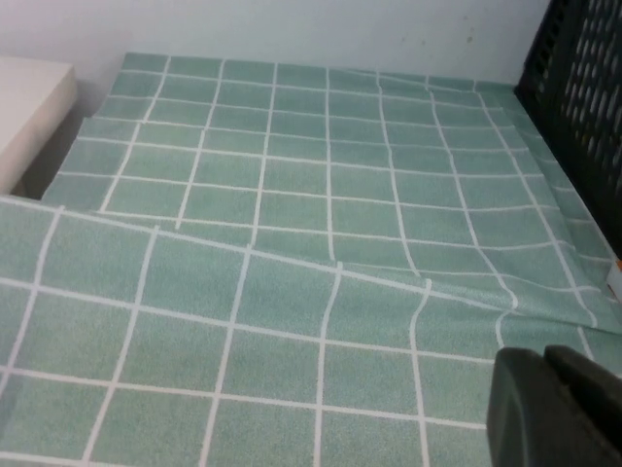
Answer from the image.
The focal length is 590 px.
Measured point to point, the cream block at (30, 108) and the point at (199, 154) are 145 millimeters apart.
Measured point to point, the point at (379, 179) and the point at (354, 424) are 215 millimeters apart.
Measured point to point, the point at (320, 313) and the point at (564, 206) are 228 millimeters apart.
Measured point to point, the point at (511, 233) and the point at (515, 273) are 44 millimeters apart.
